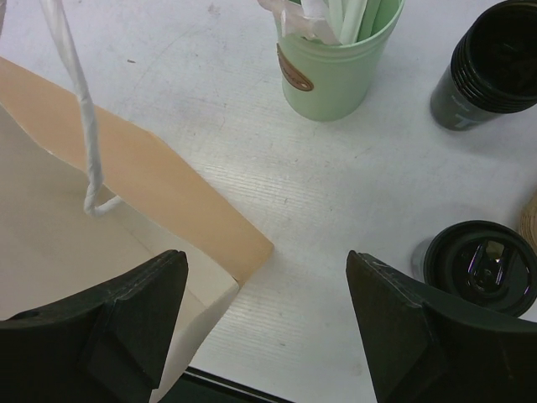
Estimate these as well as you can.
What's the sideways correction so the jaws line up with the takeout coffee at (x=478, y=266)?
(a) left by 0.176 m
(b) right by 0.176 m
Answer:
(b) right by 0.176 m
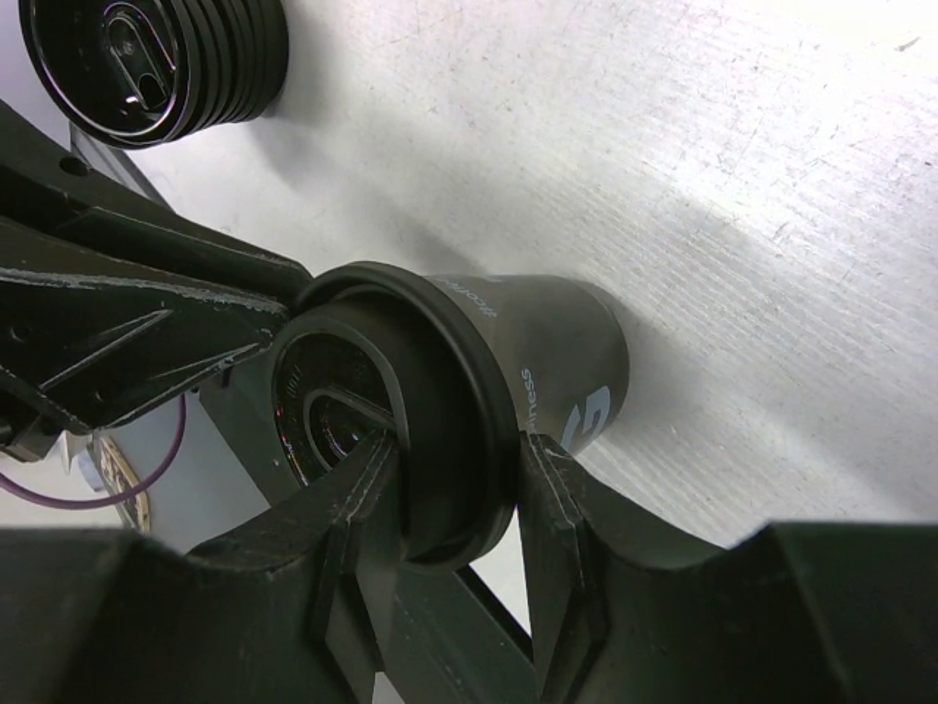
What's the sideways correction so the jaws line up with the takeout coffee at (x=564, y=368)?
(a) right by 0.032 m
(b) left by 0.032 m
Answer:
(a) right by 0.032 m
